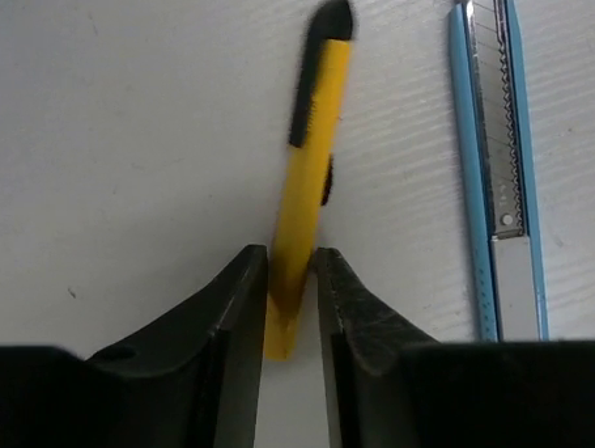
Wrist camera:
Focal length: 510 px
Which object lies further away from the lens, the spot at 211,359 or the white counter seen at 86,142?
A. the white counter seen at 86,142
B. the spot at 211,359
A
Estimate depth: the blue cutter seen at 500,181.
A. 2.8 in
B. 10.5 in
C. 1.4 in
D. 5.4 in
D
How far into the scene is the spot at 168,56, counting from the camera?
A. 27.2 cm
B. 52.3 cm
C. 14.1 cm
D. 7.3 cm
C
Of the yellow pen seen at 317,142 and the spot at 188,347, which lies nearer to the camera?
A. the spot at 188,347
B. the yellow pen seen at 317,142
A
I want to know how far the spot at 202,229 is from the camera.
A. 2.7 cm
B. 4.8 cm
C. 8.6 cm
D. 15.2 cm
D
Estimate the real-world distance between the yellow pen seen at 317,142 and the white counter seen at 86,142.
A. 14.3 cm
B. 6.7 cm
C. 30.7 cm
B
